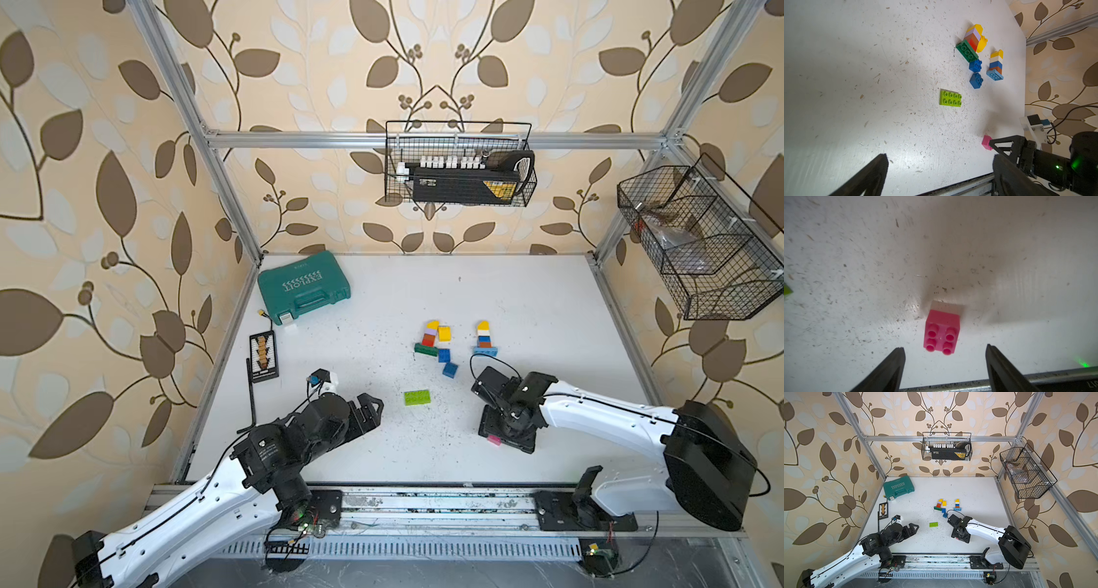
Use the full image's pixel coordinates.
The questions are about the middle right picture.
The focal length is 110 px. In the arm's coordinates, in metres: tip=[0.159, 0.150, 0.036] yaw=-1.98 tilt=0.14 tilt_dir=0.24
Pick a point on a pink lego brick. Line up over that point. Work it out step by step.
Pink lego brick: pixel (941, 333)
Where the gripper would land: (945, 344)
Gap right in the image ≈ -0.004 m
Gap up in the image ≈ 0.010 m
Image right, in the arm's axes = (cos(yaw), sin(yaw)) = (cos(-1.98), sin(-1.98)) = (-0.398, -0.917)
Image up, in the arm's axes = (-sin(yaw), cos(yaw)) = (0.917, -0.398)
Move = gap right · image right + gap up · image up = -0.004 · (-0.398, -0.917) + 0.010 · (0.917, -0.398) = (0.011, 0.000) m
Goal = tip + move = (0.159, 0.150) + (0.011, 0.000) = (0.170, 0.150) m
Length of the move = √(0.011² + 0.000²) = 0.011 m
Lined up already (within 0.02 m)? 0.011 < 0.02, so yes
